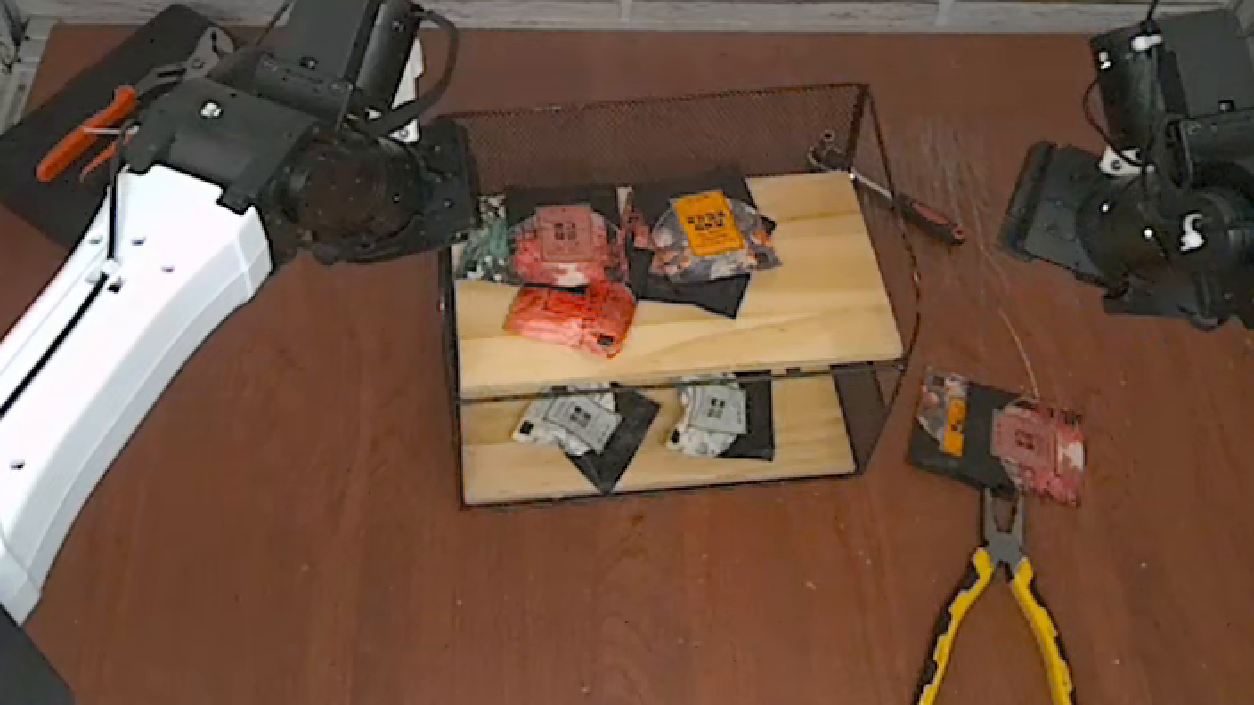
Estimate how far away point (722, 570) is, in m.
0.903
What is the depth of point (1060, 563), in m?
0.910
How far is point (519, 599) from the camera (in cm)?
89.0
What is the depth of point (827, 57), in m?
1.227
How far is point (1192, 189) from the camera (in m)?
0.554
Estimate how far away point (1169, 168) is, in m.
0.599
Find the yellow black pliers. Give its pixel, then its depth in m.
(1001, 511), 0.923 m
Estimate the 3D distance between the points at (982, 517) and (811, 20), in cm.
52.3
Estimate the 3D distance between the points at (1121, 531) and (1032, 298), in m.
0.198
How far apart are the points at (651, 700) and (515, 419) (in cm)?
21.5
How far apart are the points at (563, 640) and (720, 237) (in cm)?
29.3
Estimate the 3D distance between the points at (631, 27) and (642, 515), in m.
0.508
